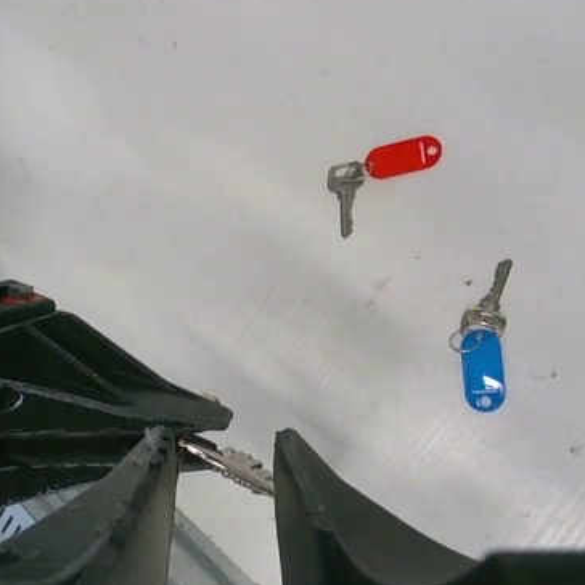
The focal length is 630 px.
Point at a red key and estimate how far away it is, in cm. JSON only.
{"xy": [412, 155], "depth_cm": 40.4}
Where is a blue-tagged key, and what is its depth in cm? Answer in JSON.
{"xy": [482, 323], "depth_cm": 37.1}
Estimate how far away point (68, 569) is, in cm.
6.7
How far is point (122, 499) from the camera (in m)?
0.097
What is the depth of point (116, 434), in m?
0.212
